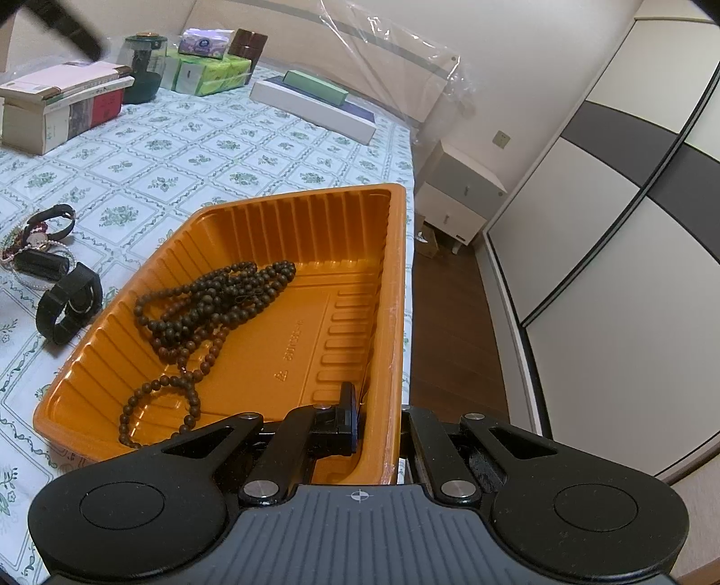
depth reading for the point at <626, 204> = 920 millimeters
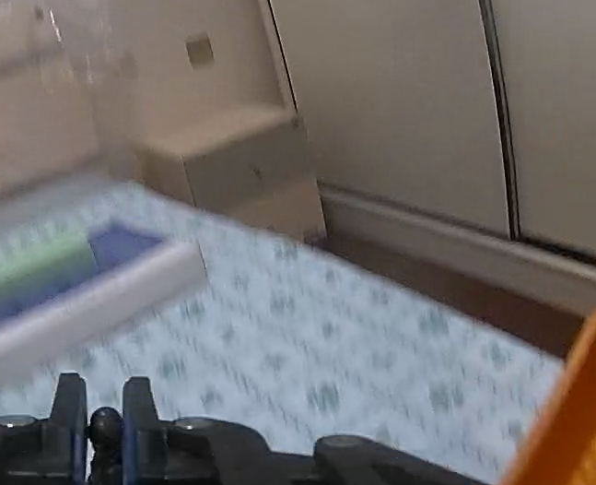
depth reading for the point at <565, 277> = 1616 millimeters
